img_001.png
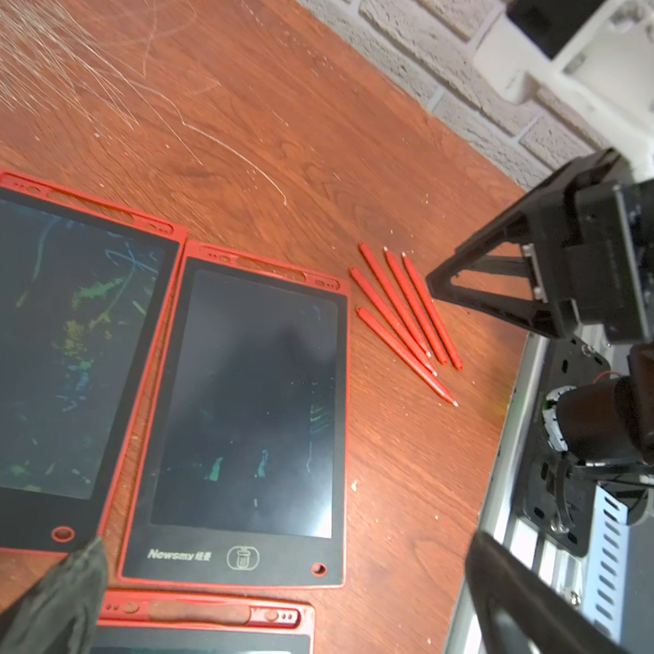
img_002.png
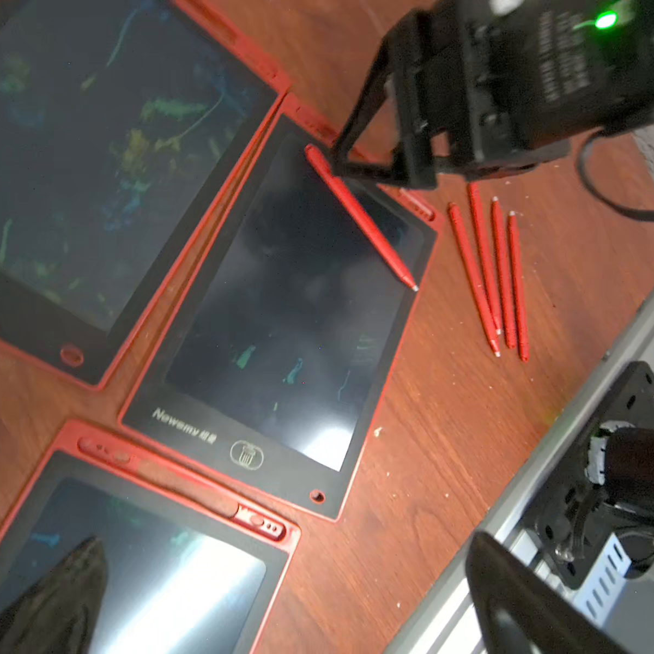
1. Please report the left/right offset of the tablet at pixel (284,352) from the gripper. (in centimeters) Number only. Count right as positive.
-0.4
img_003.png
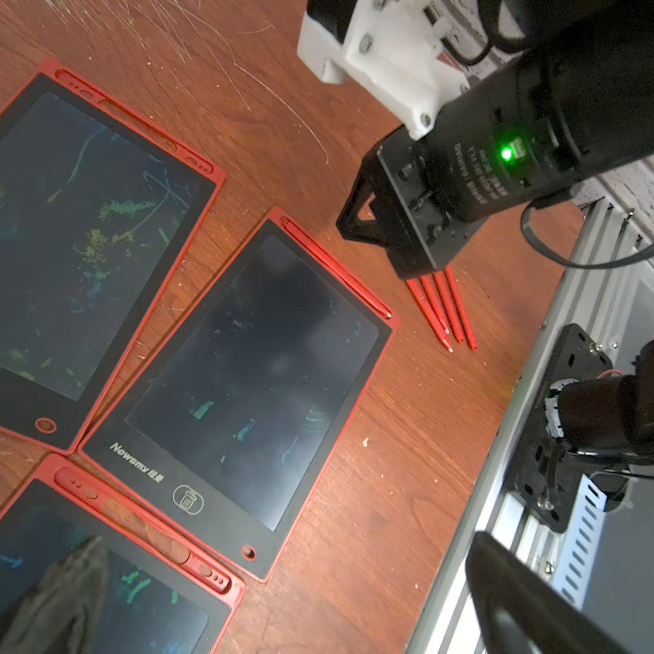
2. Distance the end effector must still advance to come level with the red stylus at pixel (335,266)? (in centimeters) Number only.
24.0
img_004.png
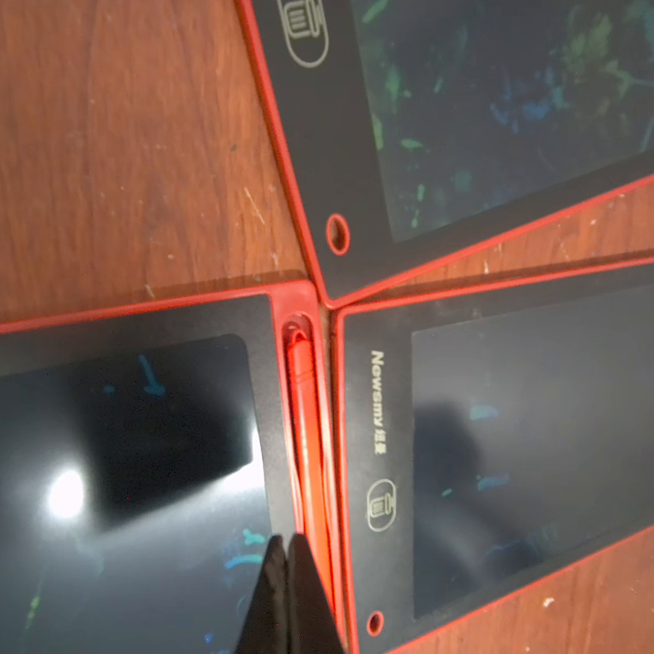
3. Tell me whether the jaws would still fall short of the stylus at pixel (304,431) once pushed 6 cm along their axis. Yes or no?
No.
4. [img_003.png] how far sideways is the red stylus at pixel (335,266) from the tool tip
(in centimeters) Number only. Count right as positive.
+3.7
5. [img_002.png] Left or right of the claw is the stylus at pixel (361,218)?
right
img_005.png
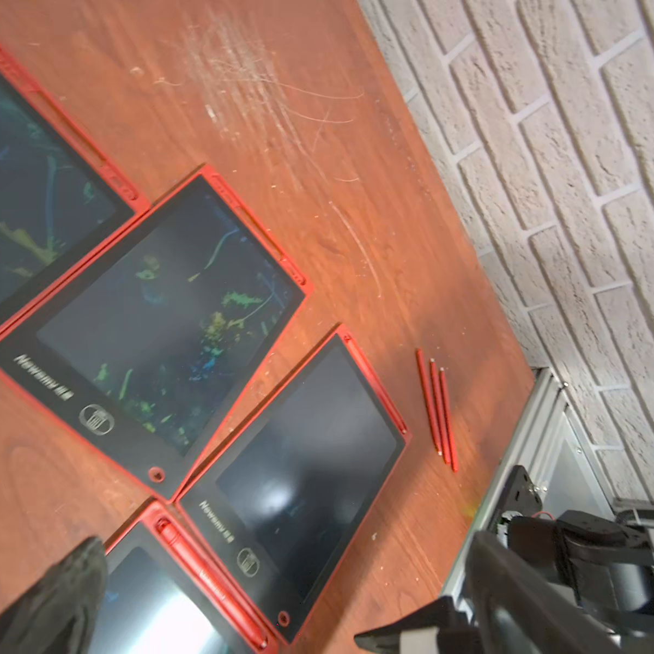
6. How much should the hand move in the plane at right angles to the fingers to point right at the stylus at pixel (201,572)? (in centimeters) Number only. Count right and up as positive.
(-6.2, -16.2)
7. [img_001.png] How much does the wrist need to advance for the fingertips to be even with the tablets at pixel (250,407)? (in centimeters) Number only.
15.0
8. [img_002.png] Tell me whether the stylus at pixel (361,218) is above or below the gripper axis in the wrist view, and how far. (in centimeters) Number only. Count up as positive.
+4.2
